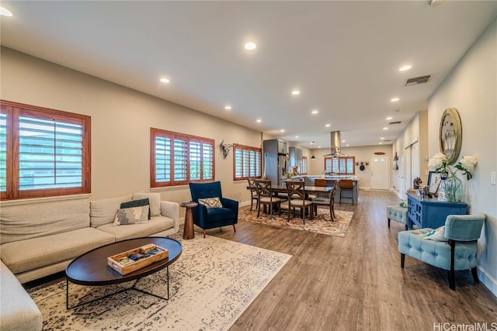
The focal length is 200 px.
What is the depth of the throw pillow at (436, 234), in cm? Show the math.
Edge pixels: (423, 238), (446, 238)
Actual size ≈ 26.5 cm
Size in pixels = 446 - 423 = 23 px
Distance = focal length × actual size / size in pixels = 200 × 26.5 / 23 = 230.4 cm
